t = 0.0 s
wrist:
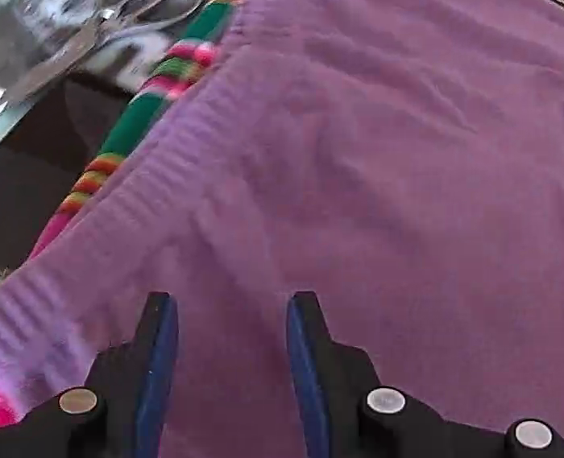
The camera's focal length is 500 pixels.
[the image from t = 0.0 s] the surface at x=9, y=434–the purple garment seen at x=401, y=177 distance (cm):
16
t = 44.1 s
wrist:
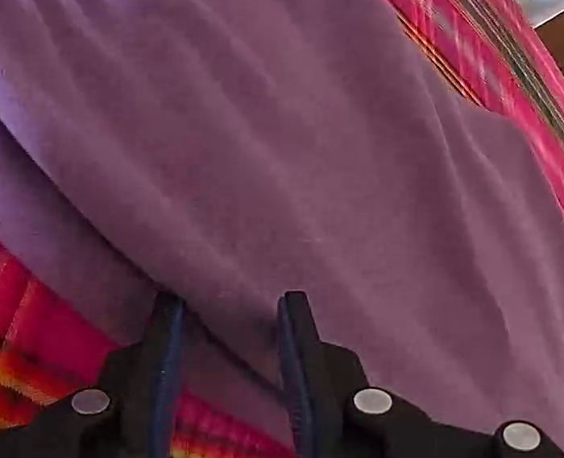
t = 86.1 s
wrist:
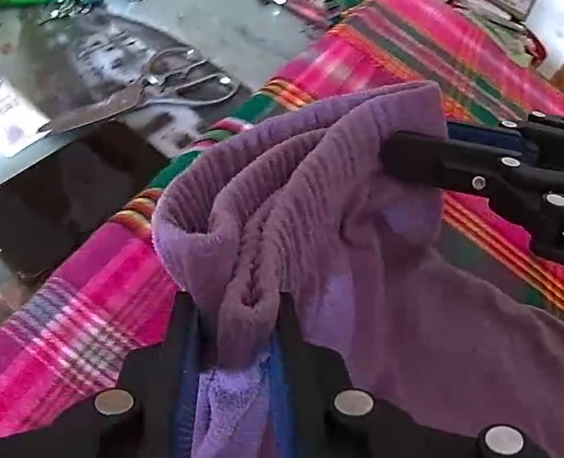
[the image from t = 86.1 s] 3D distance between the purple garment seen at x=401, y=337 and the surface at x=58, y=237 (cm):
24
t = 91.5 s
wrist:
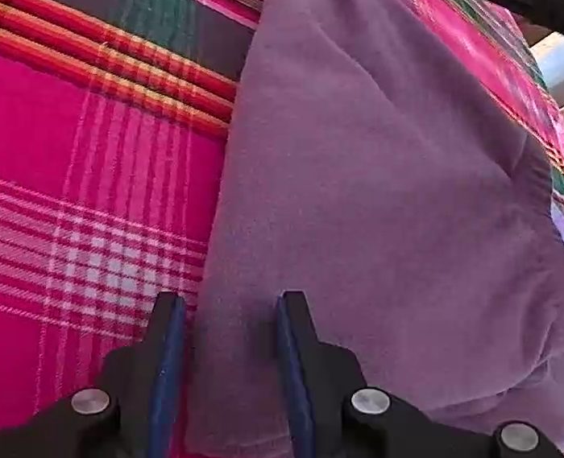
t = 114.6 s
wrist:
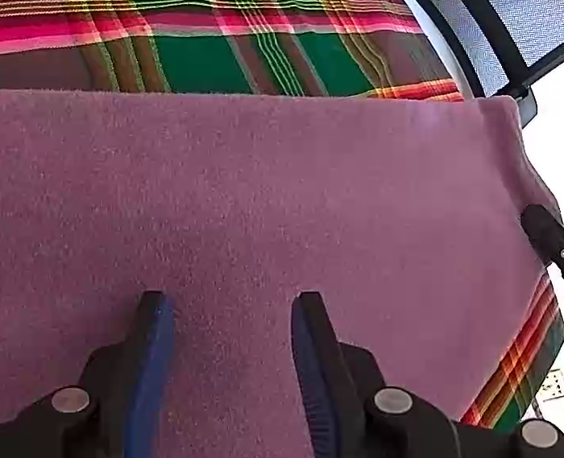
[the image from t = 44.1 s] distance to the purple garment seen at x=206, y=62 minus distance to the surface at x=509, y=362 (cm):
-9
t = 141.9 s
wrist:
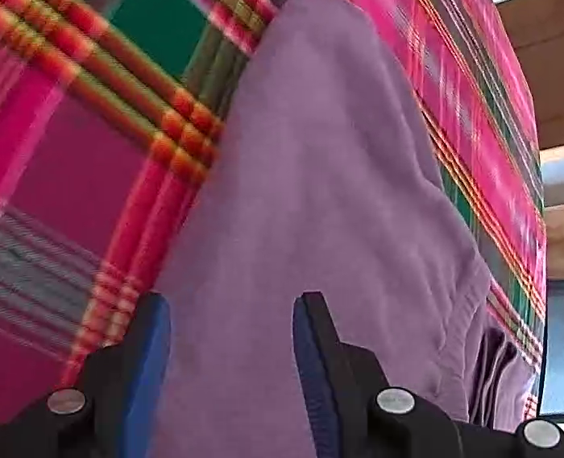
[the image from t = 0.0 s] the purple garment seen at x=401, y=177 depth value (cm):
19
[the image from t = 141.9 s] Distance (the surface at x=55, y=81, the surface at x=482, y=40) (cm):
56
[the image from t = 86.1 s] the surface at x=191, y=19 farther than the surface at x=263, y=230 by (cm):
42
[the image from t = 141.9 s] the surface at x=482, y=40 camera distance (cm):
55
